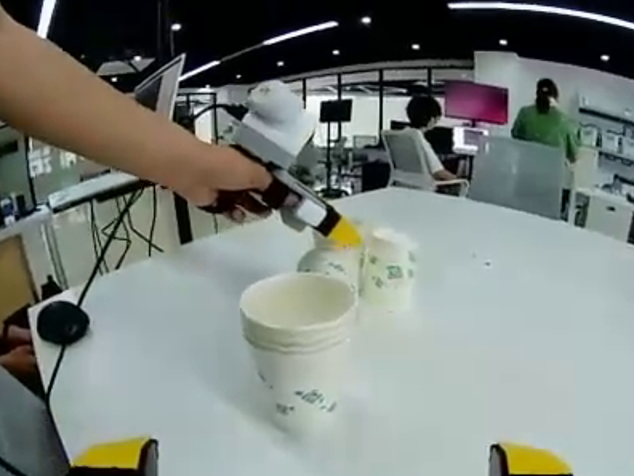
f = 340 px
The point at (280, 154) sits 12 inches from the camera.
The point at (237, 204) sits 14 inches from the camera.
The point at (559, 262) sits 21 inches from the camera.
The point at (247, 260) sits 22 inches from the camera.
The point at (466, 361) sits 11 inches from the camera.
